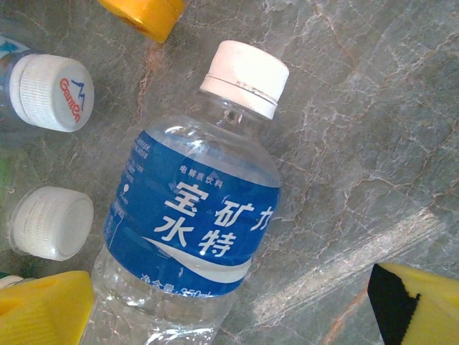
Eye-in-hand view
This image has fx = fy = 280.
### Before grasping, in my camera's picture, do I need to go up or down to point straight at the blue label at <192, 216>?
up

### Would you say the blue label at <192, 216> is left or right of the gripper?
left

